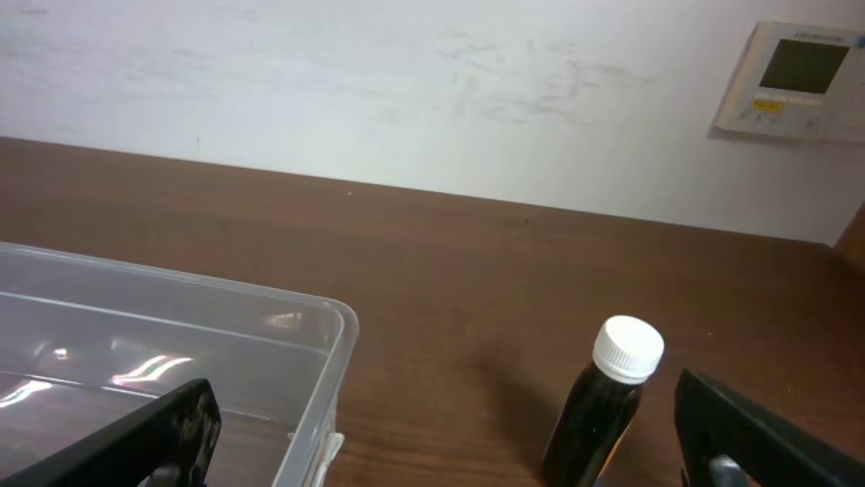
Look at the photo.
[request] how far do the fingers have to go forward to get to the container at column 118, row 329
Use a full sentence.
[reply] The forward offset of the container at column 118, row 329 from the gripper's fingertips along the approach axis is 143 mm.
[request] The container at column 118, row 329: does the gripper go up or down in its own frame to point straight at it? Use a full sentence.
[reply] In the gripper's frame, the vertical direction toward the container at column 118, row 329 is down.
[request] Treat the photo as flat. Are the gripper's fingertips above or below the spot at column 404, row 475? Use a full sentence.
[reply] The gripper's fingertips appear above the spot at column 404, row 475 in the photo.
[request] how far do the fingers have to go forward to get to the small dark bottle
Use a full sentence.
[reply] The forward offset of the small dark bottle from the gripper's fingertips along the approach axis is 95 mm.
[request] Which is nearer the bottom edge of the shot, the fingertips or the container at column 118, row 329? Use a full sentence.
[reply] The fingertips are nearer the bottom of the shot than the container at column 118, row 329.
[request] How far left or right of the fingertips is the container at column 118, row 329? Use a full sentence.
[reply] In the left-right direction, the container at column 118, row 329 is displaced from the claw by 188 mm to the left.
